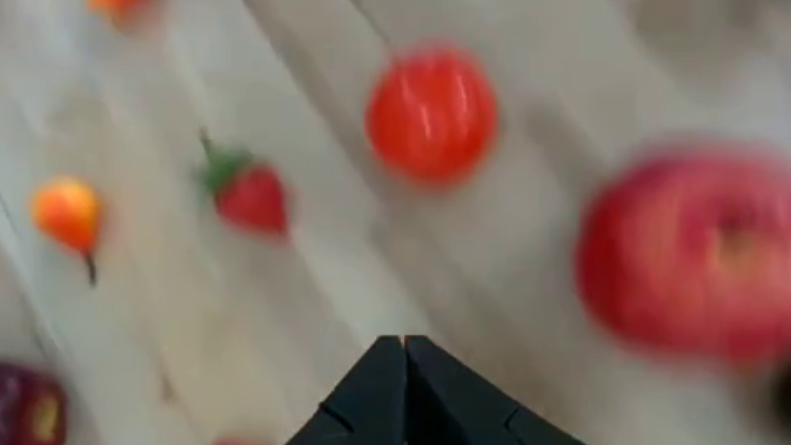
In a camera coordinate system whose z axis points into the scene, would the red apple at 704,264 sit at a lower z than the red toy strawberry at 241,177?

yes

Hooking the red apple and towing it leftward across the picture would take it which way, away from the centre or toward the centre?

toward the centre

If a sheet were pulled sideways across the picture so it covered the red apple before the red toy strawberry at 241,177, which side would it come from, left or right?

right

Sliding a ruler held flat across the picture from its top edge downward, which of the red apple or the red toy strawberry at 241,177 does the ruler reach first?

the red toy strawberry

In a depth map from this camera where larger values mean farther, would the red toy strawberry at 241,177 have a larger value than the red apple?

yes

